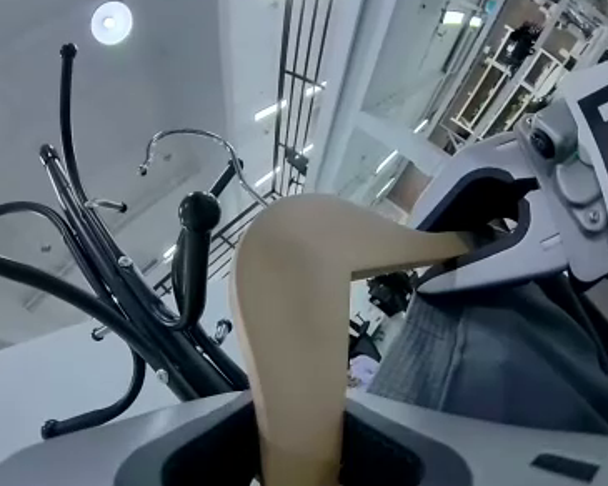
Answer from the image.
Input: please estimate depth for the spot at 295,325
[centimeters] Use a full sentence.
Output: The spot at 295,325 appears at a camera distance of 10.0 cm.
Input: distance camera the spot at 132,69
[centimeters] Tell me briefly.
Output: The depth of the spot at 132,69 is 303.0 cm.
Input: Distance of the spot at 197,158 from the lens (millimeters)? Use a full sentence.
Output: The distance between the lens and the spot at 197,158 is 5389 mm.
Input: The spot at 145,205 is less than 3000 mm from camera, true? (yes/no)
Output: No
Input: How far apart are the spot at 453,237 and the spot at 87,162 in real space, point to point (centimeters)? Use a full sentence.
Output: A straight line from the spot at 453,237 to the spot at 87,162 would be 516.4 cm long.
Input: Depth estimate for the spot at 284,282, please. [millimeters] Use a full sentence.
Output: Looking through the camera, the spot at 284,282 is about 106 mm away.
